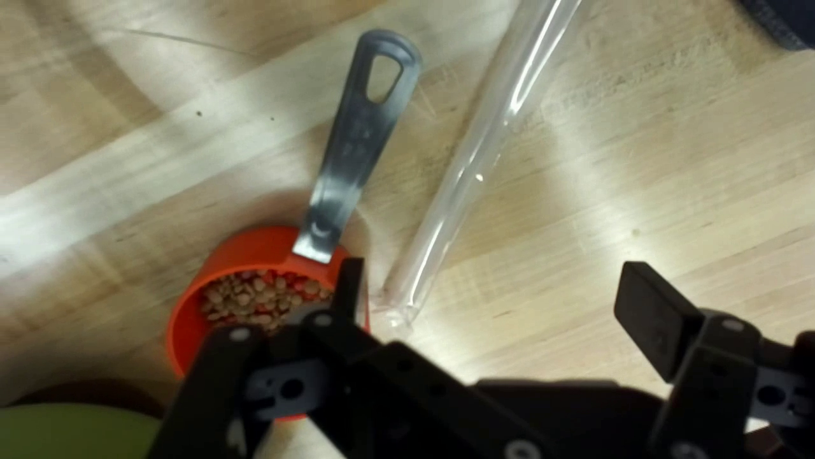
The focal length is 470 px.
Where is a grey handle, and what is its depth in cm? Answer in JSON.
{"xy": [366, 118], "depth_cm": 15.5}
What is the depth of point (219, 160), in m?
0.175
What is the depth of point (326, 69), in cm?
16.4
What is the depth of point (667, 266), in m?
0.212
